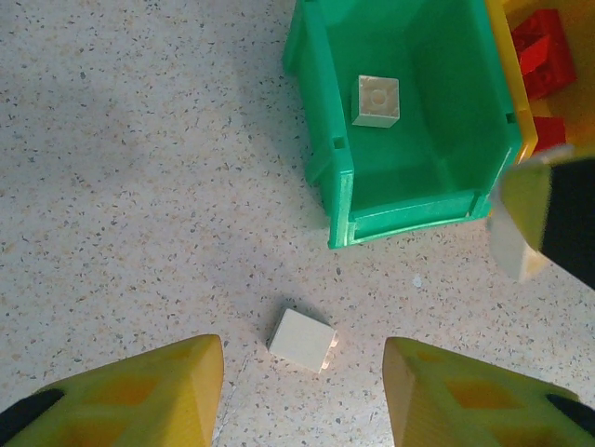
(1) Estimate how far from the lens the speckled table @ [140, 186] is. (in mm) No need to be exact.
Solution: About 254 millimeters
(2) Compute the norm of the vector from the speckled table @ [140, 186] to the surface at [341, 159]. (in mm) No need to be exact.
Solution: About 146 millimeters
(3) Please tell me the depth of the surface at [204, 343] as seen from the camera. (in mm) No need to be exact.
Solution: About 83 millimeters
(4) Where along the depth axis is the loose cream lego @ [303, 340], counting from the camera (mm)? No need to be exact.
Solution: About 243 millimeters
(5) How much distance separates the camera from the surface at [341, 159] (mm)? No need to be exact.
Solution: About 199 millimeters
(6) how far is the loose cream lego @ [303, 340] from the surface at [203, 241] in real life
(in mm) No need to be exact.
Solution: About 97 millimeters
